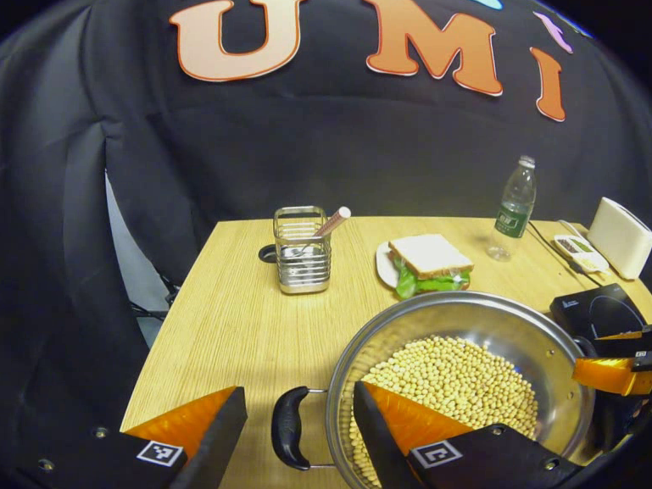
Input: Report the depth value at the plate located at column 386, row 266.
Output: 40.1 centimeters
Input: Please tell me the depth of the table located at column 229, row 324 as seen from the camera.
Output: 30.4 centimeters
Input: Which has more distance from the camera: point column 98, row 204 or point column 238, row 375?
Output: point column 98, row 204
Input: What's the distance to point column 506, row 379 from the camera position?
Output: 21.4 centimeters
